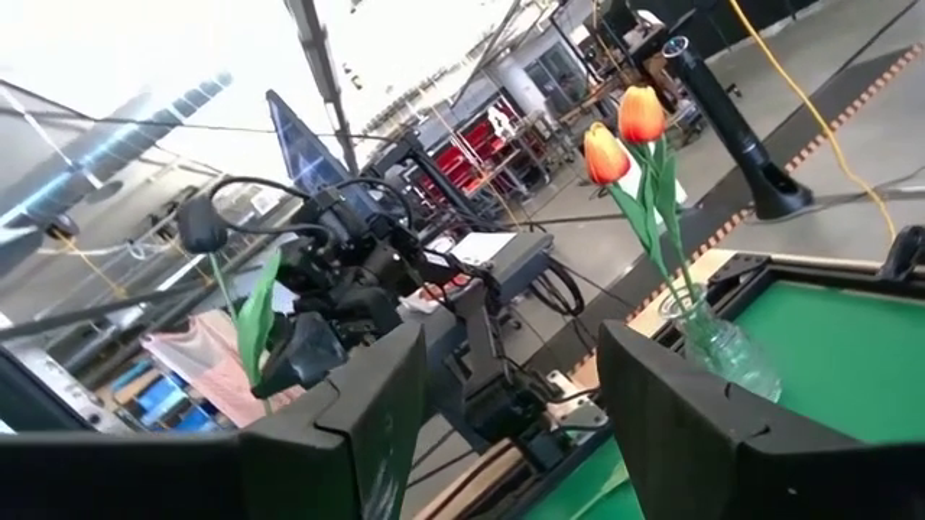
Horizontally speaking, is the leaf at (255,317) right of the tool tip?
no
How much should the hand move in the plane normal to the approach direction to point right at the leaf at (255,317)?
177 mm left and 110 mm down
